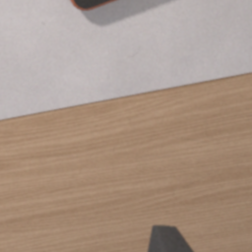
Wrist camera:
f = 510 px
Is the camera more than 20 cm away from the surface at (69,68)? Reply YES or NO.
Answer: YES
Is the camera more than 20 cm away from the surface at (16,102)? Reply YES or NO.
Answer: YES
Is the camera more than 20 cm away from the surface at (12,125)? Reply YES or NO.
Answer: YES
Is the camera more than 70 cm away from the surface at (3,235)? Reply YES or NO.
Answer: NO
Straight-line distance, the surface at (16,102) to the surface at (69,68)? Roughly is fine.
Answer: 5 cm
